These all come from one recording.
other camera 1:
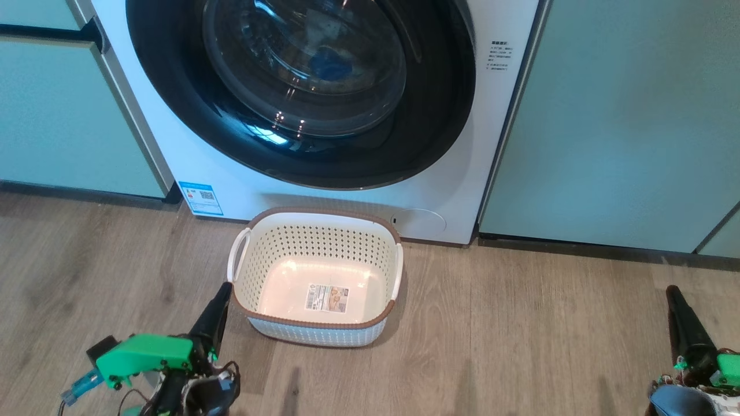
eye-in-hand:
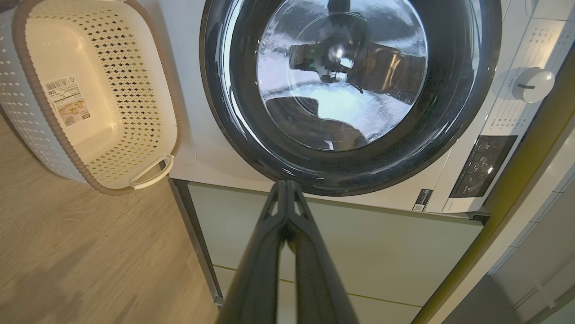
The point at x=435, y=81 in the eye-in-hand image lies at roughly 36.1 cm from the camera.
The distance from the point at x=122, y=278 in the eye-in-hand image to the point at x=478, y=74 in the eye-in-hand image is 85.5 cm.
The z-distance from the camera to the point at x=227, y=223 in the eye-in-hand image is 68.1 cm.
